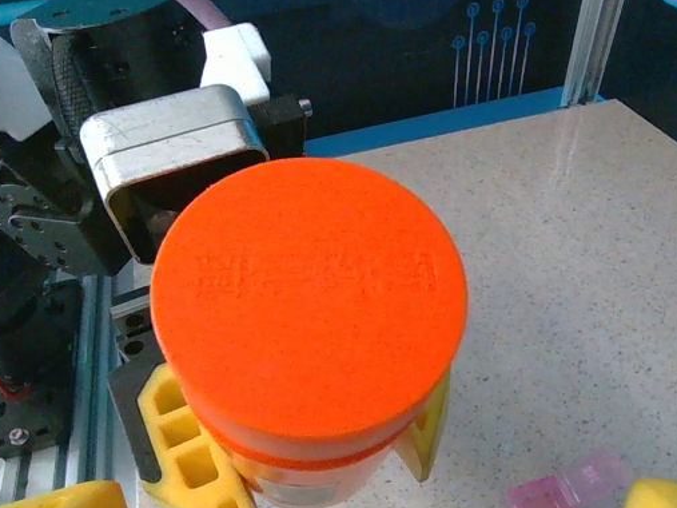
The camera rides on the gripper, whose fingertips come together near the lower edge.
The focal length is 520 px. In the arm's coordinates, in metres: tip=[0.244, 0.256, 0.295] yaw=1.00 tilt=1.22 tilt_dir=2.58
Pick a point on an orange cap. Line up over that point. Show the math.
Orange cap: at (309, 304)
Going straight down, the gripper lands at: (374, 507)
Error right in the image ≈ -0.009 m
Error up in the image ≈ 0.016 m
Image right, in the arm's axes = (cos(yaw), sin(yaw)) = (cos(1.00), sin(1.00)) = (0.540, 0.841)
Image up, in the arm's axes = (-sin(yaw), cos(yaw)) = (-0.841, 0.540)
Move = error right * image right + error up * image up = -0.009 * (0.540, 0.841) + 0.016 * (-0.841, 0.540) = (-0.018, 0.001) m
New position = tip + move = (0.244, 0.256) + (-0.018, 0.001) = (0.226, 0.257) m
Distance to move = sqrt((-0.018)^2 + 0.001^2) = 0.018 m
Lined up before the move (within 0.02 m)? 0.018 < 0.02, so yes
